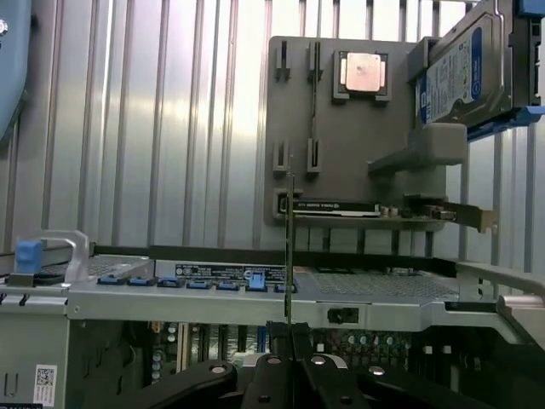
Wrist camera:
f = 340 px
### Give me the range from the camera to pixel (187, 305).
About 20.8 cm

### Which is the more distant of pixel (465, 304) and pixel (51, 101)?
Pixel (51, 101)

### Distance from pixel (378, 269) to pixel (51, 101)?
About 40.9 cm

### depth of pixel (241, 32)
About 38.7 cm

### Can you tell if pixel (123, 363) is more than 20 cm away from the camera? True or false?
True

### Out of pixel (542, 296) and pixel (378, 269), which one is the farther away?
Pixel (378, 269)

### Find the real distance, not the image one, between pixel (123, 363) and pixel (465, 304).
About 28.6 cm

